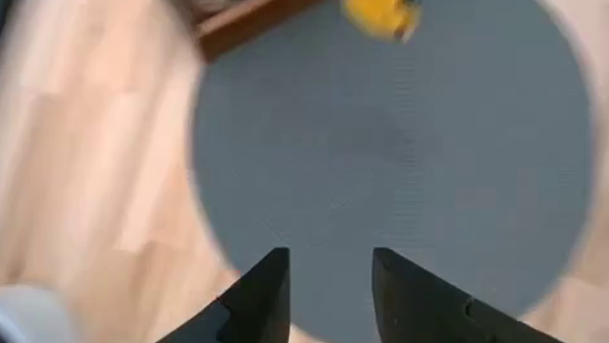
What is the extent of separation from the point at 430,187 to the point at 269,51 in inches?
7.20

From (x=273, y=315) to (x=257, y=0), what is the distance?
28.5cm

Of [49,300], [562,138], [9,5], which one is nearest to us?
[49,300]

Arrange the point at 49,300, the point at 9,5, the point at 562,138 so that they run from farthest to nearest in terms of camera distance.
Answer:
the point at 562,138, the point at 9,5, the point at 49,300

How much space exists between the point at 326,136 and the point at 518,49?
0.200 metres

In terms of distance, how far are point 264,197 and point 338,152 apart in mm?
74

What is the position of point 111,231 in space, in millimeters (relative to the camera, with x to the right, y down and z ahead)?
(-156, 48, 328)

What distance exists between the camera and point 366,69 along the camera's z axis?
37.1 centimetres

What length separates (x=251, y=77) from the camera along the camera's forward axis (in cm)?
35.5

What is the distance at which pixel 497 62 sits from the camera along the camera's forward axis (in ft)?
1.274

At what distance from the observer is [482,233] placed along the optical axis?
36.9 centimetres

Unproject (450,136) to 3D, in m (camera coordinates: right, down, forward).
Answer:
(0.131, -0.031, 0.375)

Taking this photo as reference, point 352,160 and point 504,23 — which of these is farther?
point 504,23

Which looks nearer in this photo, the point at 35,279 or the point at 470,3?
the point at 35,279

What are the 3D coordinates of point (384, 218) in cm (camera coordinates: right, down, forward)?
(6.9, 4.1, 35.9)

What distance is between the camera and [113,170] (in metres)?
0.333

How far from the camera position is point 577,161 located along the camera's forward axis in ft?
1.277

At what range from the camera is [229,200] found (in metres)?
0.342

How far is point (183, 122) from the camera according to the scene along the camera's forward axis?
0.345m

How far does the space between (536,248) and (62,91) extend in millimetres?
431

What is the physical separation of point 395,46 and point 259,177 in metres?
0.168

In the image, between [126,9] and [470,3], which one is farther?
[470,3]

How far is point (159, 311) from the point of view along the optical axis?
0.326 metres
